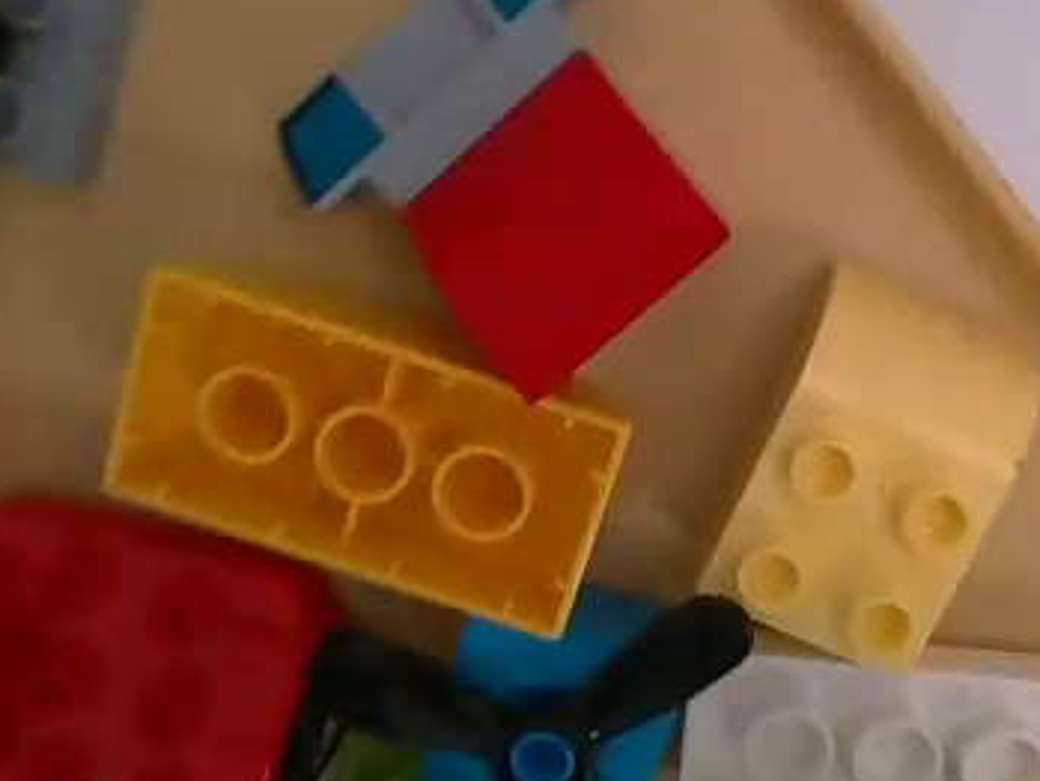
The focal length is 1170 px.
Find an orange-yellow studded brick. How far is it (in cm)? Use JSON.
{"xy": [362, 451], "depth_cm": 15.5}
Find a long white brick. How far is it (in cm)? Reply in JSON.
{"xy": [1023, 755], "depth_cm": 17.1}
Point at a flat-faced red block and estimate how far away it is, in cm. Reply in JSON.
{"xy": [564, 225], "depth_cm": 14.4}
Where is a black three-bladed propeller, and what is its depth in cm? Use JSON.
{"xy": [546, 761], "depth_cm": 16.3}
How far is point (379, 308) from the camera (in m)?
0.17
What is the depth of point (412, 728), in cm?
16.4
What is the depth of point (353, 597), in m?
0.18
